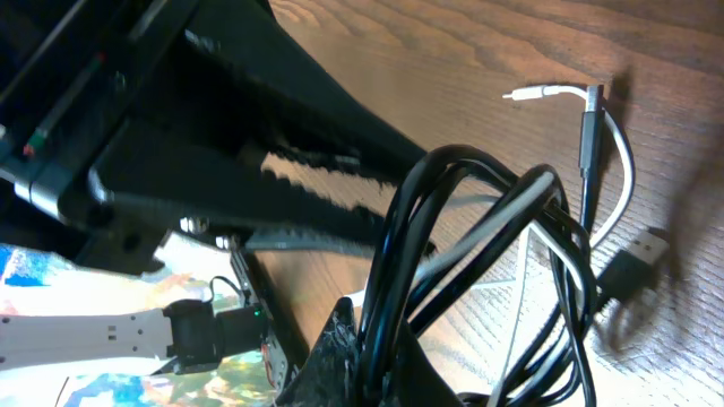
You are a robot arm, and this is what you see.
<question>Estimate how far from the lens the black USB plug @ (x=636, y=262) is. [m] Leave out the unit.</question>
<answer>0.173</answer>
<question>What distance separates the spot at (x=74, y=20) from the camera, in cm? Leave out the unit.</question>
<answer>8.6</answer>
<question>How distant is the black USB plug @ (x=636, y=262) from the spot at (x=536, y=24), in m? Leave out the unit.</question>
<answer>0.140</answer>
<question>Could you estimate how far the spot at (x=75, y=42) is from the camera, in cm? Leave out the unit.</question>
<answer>8.7</answer>
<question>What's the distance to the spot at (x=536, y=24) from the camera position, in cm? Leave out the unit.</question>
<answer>21.0</answer>
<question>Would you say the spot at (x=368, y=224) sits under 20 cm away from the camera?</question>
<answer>Yes.</answer>
